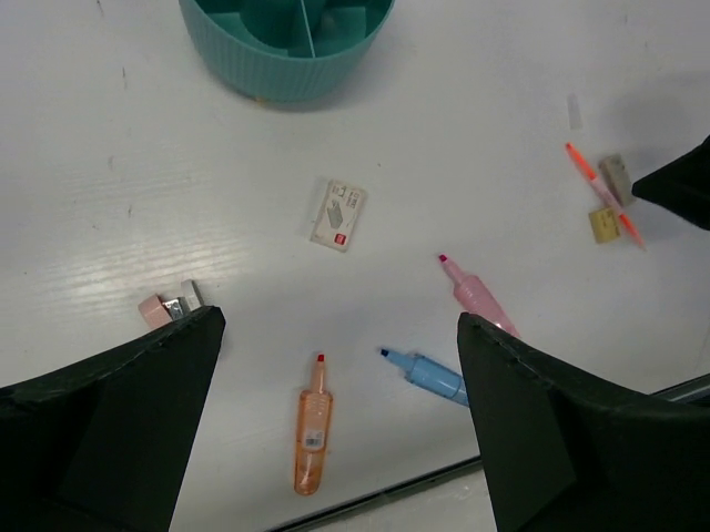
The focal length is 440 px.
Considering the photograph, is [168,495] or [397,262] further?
[397,262]

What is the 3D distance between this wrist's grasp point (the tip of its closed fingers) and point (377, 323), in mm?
236

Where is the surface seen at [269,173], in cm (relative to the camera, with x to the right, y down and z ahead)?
(-7.1, -8.0, 36.0)

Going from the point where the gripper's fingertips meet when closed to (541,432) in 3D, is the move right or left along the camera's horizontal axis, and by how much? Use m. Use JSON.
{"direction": "right", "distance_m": 0.041}

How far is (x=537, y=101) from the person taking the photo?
43.0 centimetres

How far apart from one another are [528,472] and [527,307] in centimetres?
35.9

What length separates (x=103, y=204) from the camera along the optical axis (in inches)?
12.89

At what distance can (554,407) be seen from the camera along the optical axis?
76 mm

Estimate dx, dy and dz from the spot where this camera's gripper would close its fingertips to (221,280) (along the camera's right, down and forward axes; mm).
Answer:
(-101, -8, 199)

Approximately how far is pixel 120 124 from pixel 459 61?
30.2cm

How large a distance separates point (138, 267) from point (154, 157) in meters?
0.086

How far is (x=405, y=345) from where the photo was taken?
0.388m

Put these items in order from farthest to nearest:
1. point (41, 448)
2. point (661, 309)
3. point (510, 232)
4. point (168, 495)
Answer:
point (661, 309) → point (510, 232) → point (168, 495) → point (41, 448)

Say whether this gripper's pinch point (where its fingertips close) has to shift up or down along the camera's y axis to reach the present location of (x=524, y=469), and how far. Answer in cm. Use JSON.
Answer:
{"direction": "down", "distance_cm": 2.5}

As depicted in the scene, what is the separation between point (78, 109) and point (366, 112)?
0.227 meters

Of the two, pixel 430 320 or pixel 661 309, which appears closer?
pixel 430 320

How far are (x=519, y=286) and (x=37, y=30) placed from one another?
1.476 feet

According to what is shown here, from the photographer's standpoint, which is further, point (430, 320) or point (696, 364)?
point (696, 364)

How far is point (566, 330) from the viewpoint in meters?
0.433

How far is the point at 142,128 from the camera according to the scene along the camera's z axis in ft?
1.101

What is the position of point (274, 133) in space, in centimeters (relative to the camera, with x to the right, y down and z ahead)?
(-6.7, -11.4, 36.2)

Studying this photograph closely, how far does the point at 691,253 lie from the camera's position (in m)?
0.478

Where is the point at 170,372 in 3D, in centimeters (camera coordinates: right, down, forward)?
(-4.6, 2.6, 10.9)

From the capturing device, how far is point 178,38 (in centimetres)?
34.4

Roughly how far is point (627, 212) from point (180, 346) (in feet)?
1.589

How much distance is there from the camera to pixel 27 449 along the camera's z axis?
0.062 meters

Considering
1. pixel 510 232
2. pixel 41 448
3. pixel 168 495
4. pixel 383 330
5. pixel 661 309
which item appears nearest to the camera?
pixel 41 448
